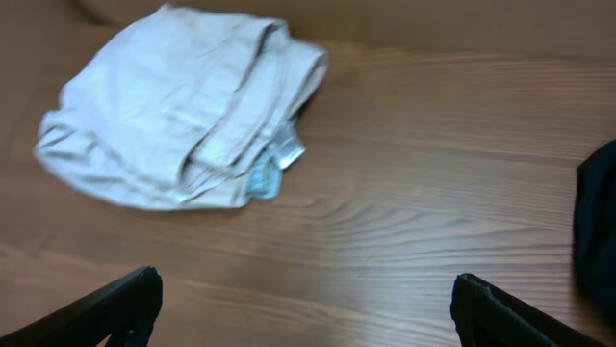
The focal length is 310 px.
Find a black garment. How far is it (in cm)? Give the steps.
Pixel: (595, 200)
Edges: (594, 153), (594, 300)
Span in pixels = 300 - 153 = 147 px
Actual span ≈ 17.6 cm
Distance from the camera = focal length · actual span / span in pixels = 310 · 17.6 / 147 = 37.1 cm
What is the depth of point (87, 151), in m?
0.338
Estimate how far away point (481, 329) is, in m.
0.081
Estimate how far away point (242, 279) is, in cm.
37.0
